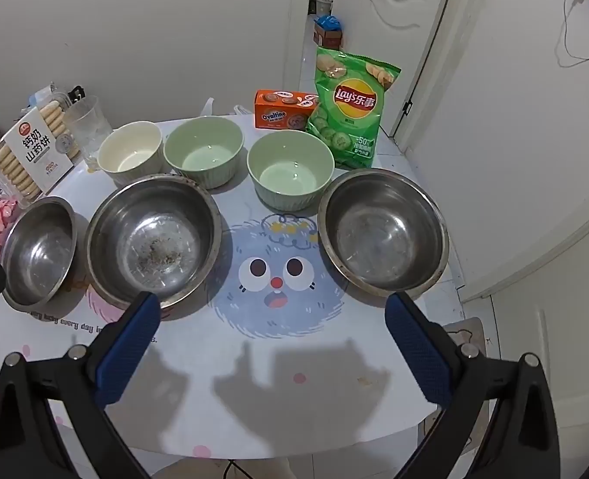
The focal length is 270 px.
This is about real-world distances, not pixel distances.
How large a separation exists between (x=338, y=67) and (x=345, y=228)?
0.783 ft

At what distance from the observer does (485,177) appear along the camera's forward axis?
2.904ft

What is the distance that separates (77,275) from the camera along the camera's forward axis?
0.288 metres

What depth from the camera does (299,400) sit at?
26.5cm

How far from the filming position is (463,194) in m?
1.046

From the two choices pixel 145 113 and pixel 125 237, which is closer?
pixel 125 237

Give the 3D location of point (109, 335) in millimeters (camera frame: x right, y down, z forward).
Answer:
(-60, 33, 69)

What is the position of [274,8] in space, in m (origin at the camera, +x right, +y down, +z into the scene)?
(-0.047, -0.785, 0.660)

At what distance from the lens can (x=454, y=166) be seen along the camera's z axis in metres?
1.065

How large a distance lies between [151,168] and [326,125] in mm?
268

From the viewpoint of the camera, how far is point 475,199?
970mm

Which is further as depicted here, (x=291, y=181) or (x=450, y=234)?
(x=450, y=234)

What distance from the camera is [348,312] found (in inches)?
12.51

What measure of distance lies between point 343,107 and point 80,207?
452 millimetres

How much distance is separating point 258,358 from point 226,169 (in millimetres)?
244

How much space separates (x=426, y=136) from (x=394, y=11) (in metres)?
0.739

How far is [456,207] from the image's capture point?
3.625 ft

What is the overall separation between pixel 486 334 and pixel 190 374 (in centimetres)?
135.2

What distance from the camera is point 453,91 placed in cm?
92.8

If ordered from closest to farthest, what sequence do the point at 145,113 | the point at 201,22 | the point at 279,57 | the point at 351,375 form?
the point at 351,375 < the point at 201,22 < the point at 279,57 < the point at 145,113

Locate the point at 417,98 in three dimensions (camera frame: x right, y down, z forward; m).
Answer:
(0.681, -0.736, 1.187)

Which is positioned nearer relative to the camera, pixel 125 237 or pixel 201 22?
pixel 125 237

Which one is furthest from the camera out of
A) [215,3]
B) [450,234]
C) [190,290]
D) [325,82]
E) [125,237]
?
[450,234]
